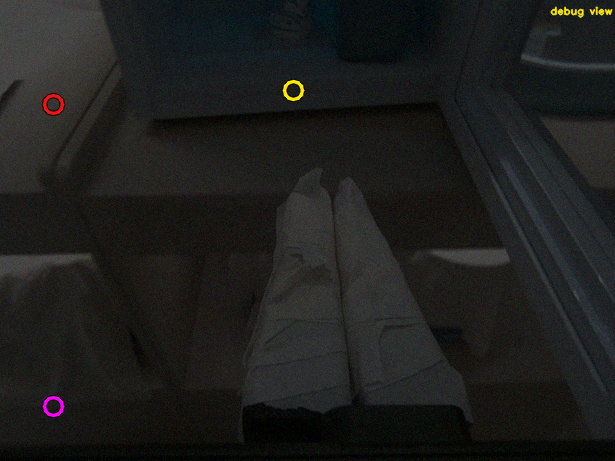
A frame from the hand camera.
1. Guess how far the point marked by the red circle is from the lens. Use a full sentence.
The camera is separated from the point marked by the red circle by 19.8 inches.
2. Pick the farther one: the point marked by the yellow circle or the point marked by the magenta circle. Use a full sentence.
Out of the point marked by the yellow circle and the point marked by the magenta circle, the one further from the camera is the point marked by the magenta circle.
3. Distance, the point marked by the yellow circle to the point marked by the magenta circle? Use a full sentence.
The point marked by the yellow circle and the point marked by the magenta circle are 28.3 inches apart.
